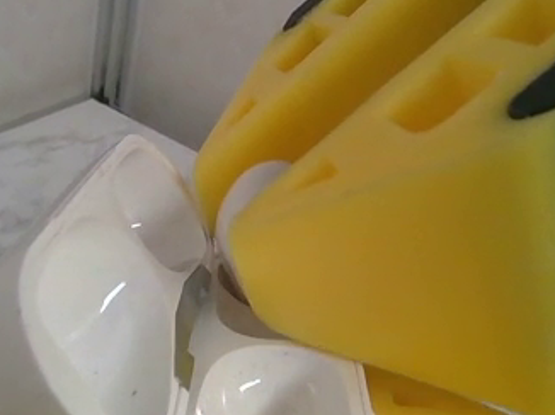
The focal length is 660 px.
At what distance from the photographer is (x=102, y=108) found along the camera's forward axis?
79.6 cm

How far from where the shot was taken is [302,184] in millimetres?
72

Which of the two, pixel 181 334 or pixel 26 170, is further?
pixel 26 170

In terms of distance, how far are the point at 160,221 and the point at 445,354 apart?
4.1cm

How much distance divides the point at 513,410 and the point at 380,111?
0.110ft

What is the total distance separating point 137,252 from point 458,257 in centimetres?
3.6

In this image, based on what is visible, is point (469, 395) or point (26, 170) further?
point (26, 170)

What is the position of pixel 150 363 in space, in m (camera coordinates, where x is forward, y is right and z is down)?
(0.065, -0.012, 0.015)

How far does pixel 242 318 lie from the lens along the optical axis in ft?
0.26

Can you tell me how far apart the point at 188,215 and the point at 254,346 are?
0.03 metres

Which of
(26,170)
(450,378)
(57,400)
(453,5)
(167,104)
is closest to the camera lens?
(57,400)

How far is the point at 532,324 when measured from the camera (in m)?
0.06

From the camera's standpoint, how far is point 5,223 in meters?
0.58

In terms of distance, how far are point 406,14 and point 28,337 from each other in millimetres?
72

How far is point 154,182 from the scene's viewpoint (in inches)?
3.59

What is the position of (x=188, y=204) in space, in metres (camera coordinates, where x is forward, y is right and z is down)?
(0.096, -0.013, 0.000)

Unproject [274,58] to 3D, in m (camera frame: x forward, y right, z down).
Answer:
(0.107, 0.000, -0.024)

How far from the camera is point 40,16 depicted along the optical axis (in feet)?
2.35

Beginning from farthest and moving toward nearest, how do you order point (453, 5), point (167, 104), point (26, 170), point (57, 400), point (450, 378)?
1. point (167, 104)
2. point (26, 170)
3. point (453, 5)
4. point (450, 378)
5. point (57, 400)

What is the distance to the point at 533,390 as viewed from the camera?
6.5 centimetres

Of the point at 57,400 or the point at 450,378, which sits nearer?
the point at 57,400

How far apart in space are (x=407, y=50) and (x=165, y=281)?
5.0 centimetres

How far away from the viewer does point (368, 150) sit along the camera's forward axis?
0.220 feet
